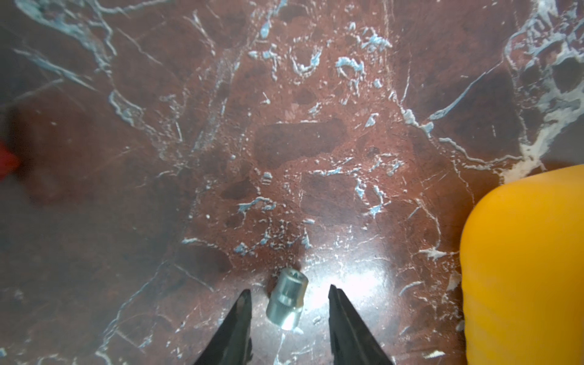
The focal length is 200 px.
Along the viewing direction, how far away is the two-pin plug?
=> I don't see any two-pin plug in this image.
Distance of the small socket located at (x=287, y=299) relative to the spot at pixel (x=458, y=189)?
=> ~12.4 centimetres
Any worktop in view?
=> yes
